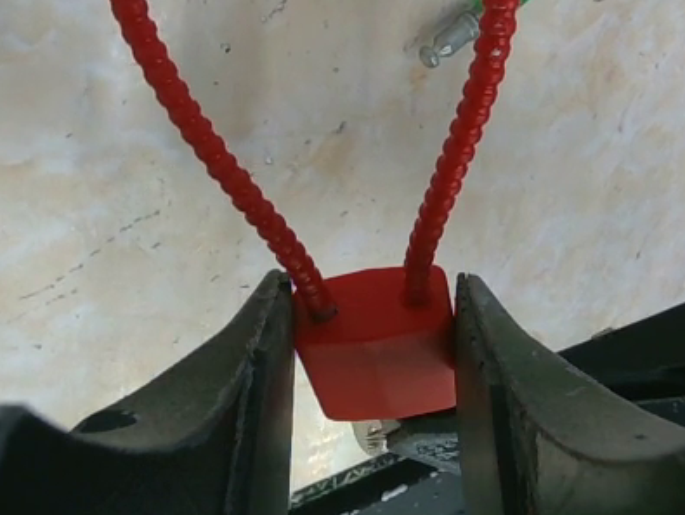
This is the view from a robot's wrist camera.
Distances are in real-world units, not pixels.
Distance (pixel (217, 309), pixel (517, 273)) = 18 cm
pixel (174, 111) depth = 11 cm
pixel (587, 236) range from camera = 40 cm
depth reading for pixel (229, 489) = 8 cm
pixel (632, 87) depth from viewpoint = 36 cm
